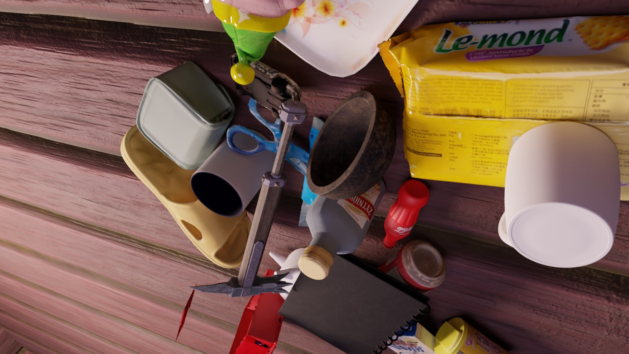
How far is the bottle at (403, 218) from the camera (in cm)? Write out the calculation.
Endpoints: (421, 182), (385, 247)
Real size ~ 9.6 cm
Apparent size = sqrt((421 - 385)**2 + (247 - 182)**2) = 74 px
Focal length ~ 450 px
Distance = focal length * real size / apparent size = 450 * 9.6 / 74 = 58.4 cm
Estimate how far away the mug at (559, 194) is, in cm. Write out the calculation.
Endpoints: (559, 122), (559, 267)
Real size ~ 11.7 cm
Apparent size = 267 - 122 = 145 px
Distance = focal length * real size / apparent size = 450 * 11.7 / 145 = 36.3 cm
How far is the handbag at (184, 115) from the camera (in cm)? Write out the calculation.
Endpoints: (147, 82), (219, 142)
Real size ~ 12.4 cm
Apparent size = sqrt((219 - 147)**2 + (142 - 82)**2) = 94 px
Distance = focal length * real size / apparent size = 450 * 12.4 / 94 = 59.4 cm
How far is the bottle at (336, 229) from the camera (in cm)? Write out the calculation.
Endpoints: (381, 180), (304, 274)
Real size ~ 14.3 cm
Apparent size = sqrt((381 - 304)**2 + (274 - 180)**2) = 122 px
Distance = focal length * real size / apparent size = 450 * 14.3 / 122 = 52.7 cm
